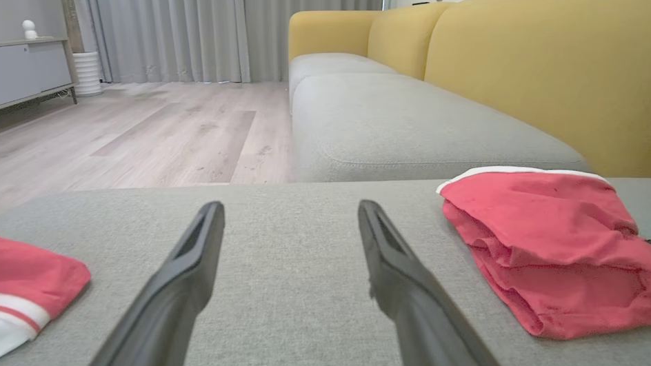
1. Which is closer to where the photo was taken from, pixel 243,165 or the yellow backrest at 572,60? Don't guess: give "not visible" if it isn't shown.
The yellow backrest at 572,60 is closer.
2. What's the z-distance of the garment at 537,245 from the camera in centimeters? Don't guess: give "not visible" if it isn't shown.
25.1 cm from the camera.
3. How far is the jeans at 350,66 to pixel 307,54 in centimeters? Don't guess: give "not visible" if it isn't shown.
not visible
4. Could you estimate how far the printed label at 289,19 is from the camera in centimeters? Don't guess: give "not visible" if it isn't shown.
not visible
